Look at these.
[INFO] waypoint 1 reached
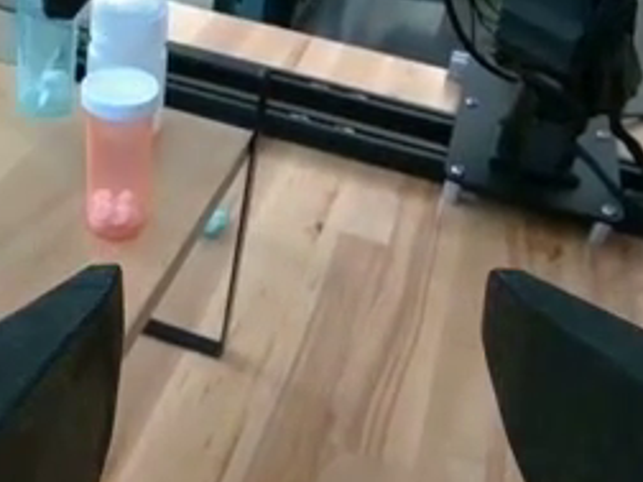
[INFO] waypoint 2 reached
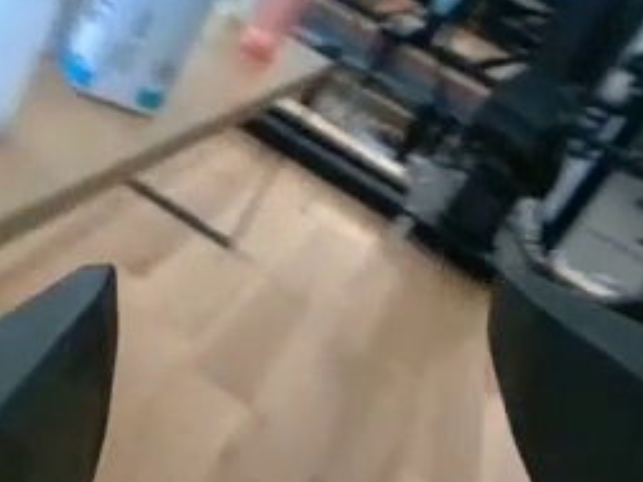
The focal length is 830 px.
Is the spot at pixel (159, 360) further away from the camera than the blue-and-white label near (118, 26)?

Yes

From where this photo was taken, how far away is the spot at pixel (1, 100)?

21.0 centimeters

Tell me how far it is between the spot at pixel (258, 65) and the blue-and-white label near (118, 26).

16.2 centimeters

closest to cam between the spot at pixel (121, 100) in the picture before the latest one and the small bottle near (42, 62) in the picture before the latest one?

The spot at pixel (121, 100) in the picture before the latest one

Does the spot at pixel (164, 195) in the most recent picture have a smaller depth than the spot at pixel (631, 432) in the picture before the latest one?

No

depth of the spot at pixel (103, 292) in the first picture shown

9.5 centimeters

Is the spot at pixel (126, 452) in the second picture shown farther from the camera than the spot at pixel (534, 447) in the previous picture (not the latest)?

Yes

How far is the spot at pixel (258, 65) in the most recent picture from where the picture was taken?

42.4 centimeters

